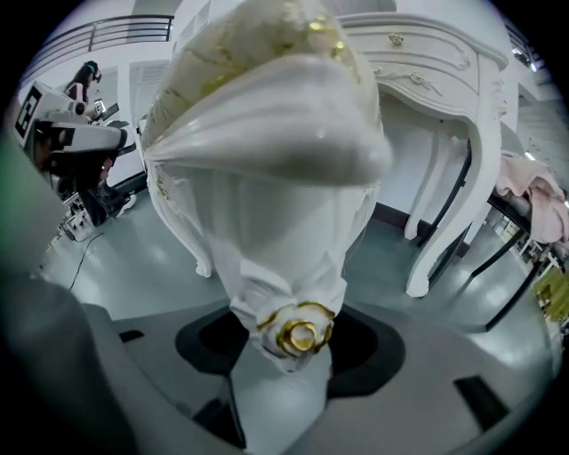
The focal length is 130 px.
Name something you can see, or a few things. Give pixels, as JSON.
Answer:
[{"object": "white stool leg", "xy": [285, 259]}, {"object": "gold rosette", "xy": [298, 334]}]

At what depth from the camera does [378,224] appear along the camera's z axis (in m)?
0.691

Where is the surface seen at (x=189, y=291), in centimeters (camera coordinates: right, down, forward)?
(-32.9, 21.0, 37.6)

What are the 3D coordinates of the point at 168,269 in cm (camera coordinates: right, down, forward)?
(-47.8, 16.0, 43.0)

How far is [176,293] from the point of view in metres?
0.366

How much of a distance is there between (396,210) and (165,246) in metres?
1.230

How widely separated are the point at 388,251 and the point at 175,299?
0.902 m

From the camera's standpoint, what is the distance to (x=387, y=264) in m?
0.499

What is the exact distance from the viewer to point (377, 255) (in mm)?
537

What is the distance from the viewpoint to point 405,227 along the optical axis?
610 millimetres

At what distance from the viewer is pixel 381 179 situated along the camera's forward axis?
0.619 metres

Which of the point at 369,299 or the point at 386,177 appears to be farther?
the point at 386,177

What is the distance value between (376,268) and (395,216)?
0.395m

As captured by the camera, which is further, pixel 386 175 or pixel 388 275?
pixel 386 175

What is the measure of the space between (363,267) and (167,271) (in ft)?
2.607

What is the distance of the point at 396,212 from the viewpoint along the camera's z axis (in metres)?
0.649

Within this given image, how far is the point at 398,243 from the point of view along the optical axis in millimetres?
582
